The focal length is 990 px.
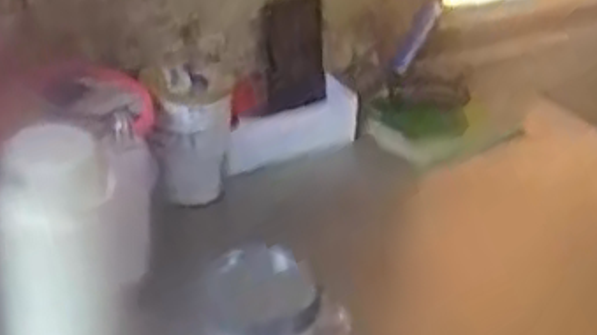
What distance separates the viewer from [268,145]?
1.10 metres

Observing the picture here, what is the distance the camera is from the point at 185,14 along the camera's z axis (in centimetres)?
108.4

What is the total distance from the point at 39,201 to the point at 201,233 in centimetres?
35.9

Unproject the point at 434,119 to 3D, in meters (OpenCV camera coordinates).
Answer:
(0.192, -0.069, 1.406)

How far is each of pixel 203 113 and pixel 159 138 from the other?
0.169 feet

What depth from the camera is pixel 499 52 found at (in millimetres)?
1412

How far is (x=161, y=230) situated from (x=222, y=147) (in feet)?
0.36

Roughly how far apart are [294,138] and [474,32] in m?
0.38

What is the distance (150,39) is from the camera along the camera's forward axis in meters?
1.08

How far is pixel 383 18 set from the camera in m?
1.26

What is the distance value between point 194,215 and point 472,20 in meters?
0.54

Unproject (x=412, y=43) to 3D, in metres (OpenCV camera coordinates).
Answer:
(0.150, -0.163, 1.304)

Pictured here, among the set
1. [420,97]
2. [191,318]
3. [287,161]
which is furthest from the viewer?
[420,97]

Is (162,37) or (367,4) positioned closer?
(162,37)

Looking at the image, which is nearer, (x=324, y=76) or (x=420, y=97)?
(x=324, y=76)

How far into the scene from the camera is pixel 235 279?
78.2 cm

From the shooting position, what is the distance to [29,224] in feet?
2.28

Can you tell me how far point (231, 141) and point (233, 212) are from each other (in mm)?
76

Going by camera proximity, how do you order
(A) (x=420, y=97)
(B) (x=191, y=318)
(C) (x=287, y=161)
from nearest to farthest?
(B) (x=191, y=318) < (C) (x=287, y=161) < (A) (x=420, y=97)

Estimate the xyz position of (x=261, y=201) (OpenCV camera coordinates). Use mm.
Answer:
(-40, 37, 1058)

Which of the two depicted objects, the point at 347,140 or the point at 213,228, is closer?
the point at 213,228

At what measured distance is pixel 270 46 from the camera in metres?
1.19

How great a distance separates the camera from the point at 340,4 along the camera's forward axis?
1211 millimetres
